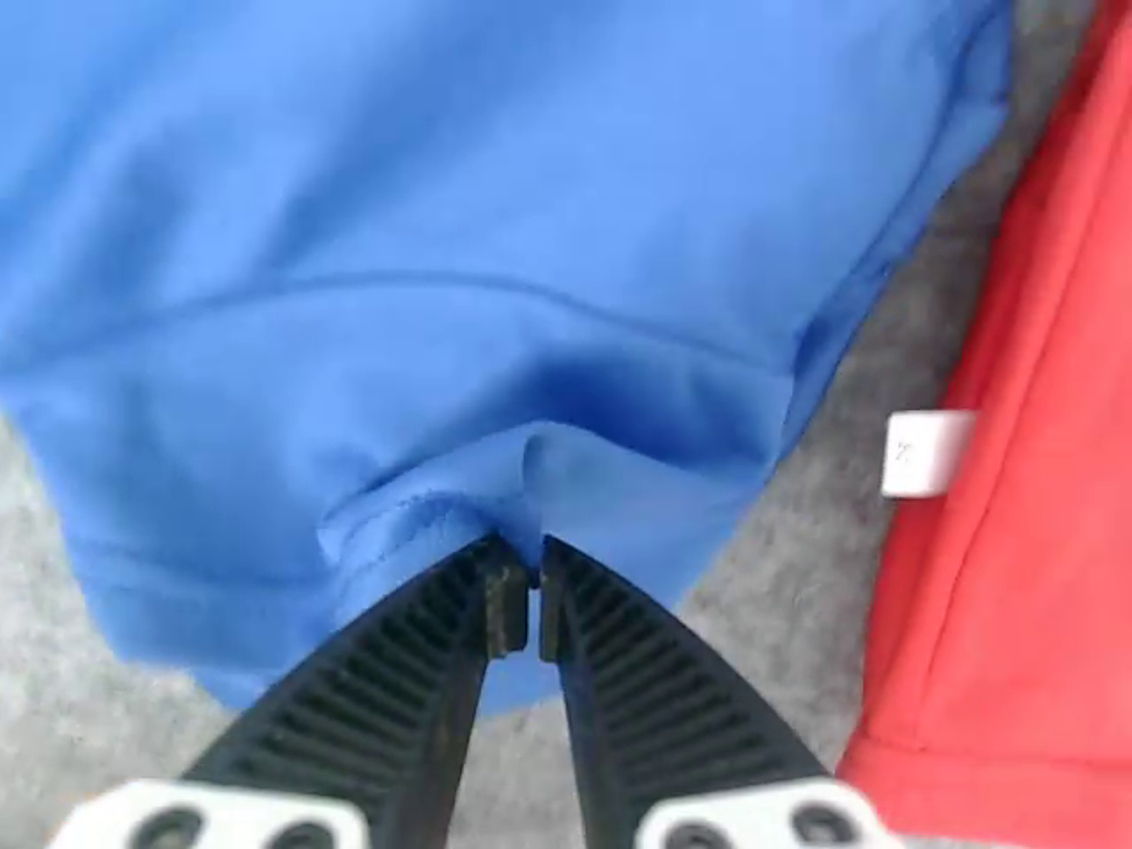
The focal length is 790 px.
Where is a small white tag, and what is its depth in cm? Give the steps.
Location: (924, 453)
Edge pixels: (928, 411), (928, 497)
Apparent size = 497 − 411 = 86 px
Actual size ≈ 1.6 cm
Depth = focal length × actual size / apparent size = 790 × 1.6 / 86 = 14.7 cm
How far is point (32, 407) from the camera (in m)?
0.142
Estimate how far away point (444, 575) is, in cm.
11.7
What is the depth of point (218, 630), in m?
0.158
